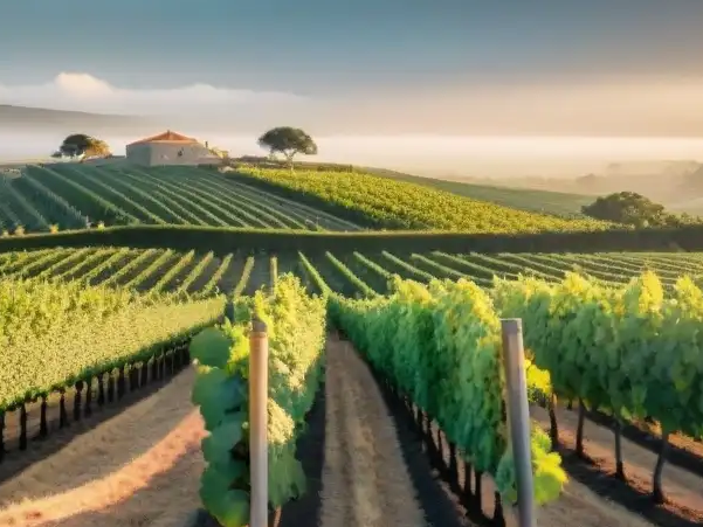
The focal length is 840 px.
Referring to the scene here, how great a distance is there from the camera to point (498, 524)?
10.4 m

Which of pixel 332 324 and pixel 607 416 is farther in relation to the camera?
pixel 332 324

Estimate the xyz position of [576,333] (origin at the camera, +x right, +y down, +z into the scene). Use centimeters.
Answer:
(415, 129, 1573)

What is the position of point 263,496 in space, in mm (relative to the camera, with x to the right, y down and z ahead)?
(-783, 2061, 7577)

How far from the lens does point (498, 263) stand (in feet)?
203

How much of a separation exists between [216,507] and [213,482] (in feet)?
0.77

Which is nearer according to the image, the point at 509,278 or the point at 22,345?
the point at 22,345

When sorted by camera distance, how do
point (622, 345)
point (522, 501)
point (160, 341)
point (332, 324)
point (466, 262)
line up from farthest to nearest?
point (466, 262)
point (332, 324)
point (160, 341)
point (622, 345)
point (522, 501)

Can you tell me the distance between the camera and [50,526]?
1143 cm

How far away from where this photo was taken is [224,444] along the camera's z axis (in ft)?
26.5

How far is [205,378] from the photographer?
8.53 metres

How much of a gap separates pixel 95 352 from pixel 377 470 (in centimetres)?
938

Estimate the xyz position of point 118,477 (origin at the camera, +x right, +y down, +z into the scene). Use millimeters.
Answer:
(-3970, 3635, 14438)

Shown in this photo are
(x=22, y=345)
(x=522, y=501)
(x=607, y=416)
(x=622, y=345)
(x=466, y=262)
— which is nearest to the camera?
(x=522, y=501)

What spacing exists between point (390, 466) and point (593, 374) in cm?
426

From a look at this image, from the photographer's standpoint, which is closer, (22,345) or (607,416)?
(22,345)

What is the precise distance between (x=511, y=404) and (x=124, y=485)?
8545 millimetres

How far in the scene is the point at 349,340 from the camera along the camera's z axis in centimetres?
4720

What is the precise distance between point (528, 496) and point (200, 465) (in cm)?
938

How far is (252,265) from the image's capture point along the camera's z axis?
64676 millimetres

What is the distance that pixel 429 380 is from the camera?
15.9 meters

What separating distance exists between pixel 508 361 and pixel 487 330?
11.8 ft

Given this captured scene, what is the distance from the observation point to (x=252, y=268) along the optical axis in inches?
2522
